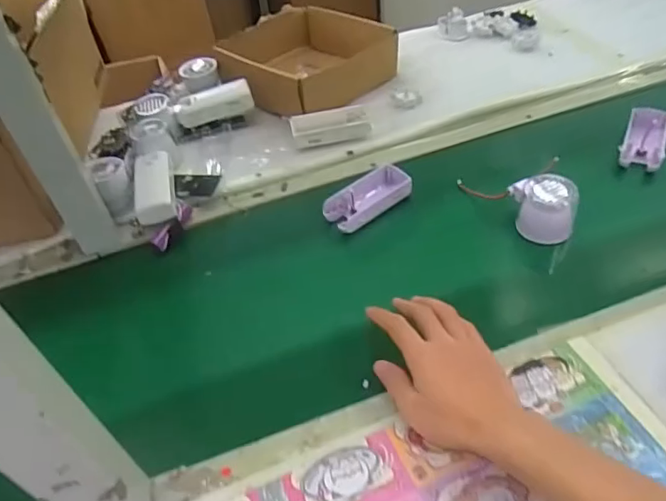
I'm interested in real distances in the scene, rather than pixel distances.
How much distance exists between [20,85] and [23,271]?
240mm

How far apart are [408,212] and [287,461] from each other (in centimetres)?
33.5

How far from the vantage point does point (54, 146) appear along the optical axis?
544 millimetres

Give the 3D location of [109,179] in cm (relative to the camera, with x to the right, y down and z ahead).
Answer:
(-26.6, -8.5, 65.2)

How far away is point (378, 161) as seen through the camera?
72.7cm

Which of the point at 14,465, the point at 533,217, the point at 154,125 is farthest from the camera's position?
the point at 154,125

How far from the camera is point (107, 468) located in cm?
35.8

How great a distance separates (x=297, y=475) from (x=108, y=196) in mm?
412

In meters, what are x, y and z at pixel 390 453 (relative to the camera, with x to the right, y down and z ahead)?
(0.046, 0.161, 0.434)

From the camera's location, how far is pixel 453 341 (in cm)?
45.3

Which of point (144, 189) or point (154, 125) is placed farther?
point (154, 125)

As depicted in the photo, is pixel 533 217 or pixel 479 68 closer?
pixel 533 217

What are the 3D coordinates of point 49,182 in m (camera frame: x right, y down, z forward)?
(-0.296, -0.071, 0.570)

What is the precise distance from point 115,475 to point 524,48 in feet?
2.708

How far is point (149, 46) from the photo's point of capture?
1.822 metres

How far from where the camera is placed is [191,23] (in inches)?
71.52

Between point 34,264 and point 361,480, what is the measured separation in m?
0.466

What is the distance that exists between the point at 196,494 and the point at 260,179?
1.291 ft

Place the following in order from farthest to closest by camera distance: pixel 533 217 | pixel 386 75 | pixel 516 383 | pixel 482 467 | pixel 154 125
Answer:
pixel 386 75
pixel 154 125
pixel 533 217
pixel 516 383
pixel 482 467

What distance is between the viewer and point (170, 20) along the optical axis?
178.4 centimetres

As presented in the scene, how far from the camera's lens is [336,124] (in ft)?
2.438

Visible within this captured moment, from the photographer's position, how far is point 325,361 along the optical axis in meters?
0.576

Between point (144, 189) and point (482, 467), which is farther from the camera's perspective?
point (144, 189)
